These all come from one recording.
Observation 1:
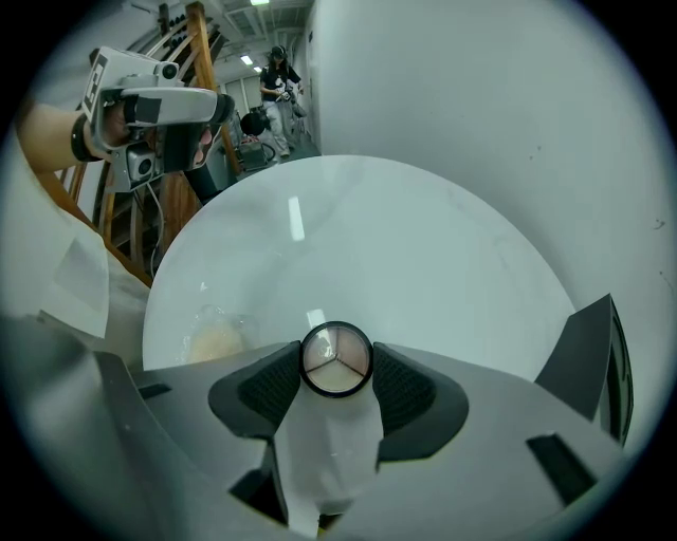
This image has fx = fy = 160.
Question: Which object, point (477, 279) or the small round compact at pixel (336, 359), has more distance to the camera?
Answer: point (477, 279)

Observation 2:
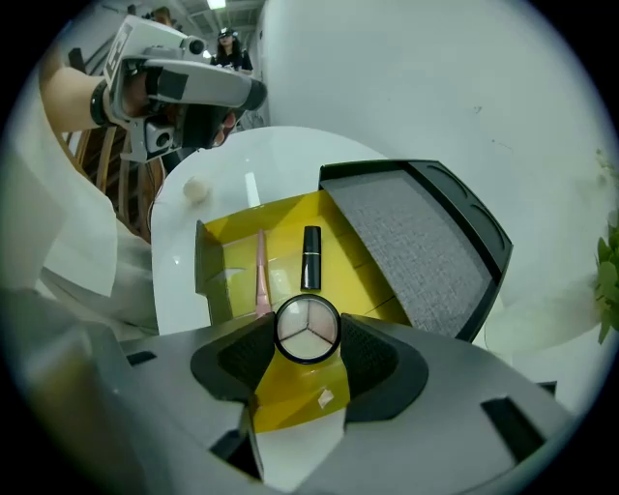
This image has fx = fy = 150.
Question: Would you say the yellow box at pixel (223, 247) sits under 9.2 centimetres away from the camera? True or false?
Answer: false

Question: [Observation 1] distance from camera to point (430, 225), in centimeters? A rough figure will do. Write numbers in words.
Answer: eighteen centimetres

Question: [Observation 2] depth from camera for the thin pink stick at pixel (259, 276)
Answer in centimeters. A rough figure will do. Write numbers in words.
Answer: fifteen centimetres

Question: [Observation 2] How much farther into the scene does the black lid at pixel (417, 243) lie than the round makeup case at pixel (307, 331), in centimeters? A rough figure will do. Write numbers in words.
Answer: two centimetres

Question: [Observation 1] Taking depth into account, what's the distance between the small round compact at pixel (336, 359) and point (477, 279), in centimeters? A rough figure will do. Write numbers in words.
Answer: seventeen centimetres

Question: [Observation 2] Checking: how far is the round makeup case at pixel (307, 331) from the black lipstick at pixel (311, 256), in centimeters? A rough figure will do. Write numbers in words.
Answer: seven centimetres

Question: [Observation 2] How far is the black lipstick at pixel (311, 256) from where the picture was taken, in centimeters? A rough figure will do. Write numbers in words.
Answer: fifteen centimetres

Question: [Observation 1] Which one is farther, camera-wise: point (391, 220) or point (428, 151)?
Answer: point (428, 151)

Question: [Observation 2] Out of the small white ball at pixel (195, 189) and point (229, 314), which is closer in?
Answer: point (229, 314)

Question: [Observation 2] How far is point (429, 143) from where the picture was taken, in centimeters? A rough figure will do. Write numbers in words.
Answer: twenty-four centimetres

